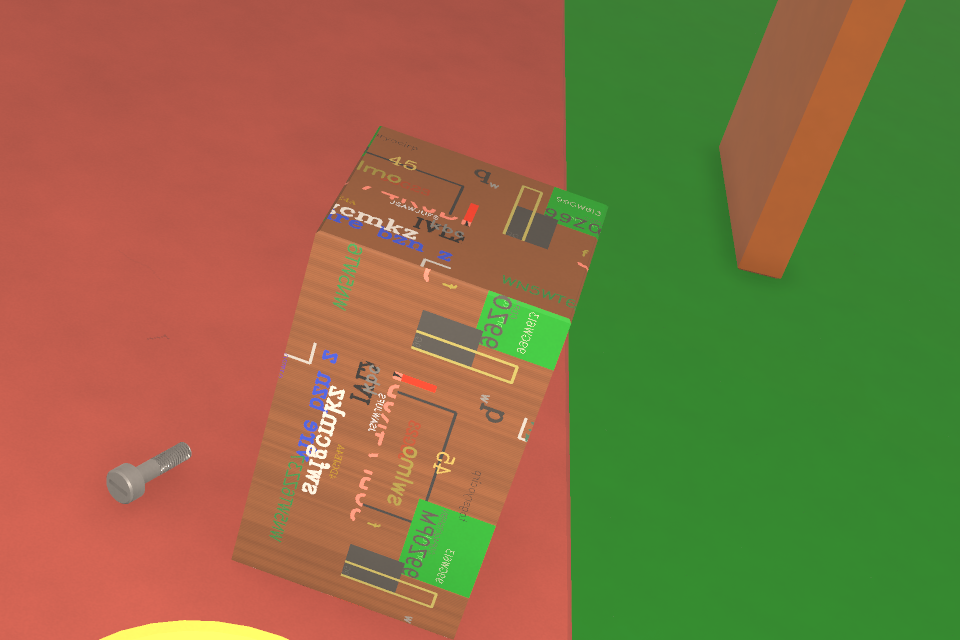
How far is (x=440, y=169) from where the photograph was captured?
50.1 cm

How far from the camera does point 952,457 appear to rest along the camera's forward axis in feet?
7.194

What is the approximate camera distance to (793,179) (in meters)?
2.331

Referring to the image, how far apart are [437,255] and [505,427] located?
5.2cm

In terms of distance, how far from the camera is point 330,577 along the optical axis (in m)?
0.522

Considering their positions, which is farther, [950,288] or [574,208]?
[950,288]

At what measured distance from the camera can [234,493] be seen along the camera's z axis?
552 millimetres

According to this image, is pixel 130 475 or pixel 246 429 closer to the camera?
pixel 130 475

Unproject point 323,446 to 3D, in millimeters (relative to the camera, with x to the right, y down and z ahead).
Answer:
(-44, 36, 497)

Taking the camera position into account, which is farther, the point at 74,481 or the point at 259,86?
the point at 259,86

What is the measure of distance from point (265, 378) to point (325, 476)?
106 millimetres

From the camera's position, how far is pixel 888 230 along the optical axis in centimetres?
262.7

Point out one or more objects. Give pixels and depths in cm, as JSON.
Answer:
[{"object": "bolt", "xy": [135, 478], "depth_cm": 53.0}]

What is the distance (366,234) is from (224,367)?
0.500ft

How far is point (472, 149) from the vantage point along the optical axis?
76.5 cm

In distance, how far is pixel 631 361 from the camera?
2.173 m

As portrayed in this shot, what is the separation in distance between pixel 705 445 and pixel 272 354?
150.6 centimetres

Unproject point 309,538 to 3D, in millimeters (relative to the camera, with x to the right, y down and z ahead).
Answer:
(-50, 64, 516)
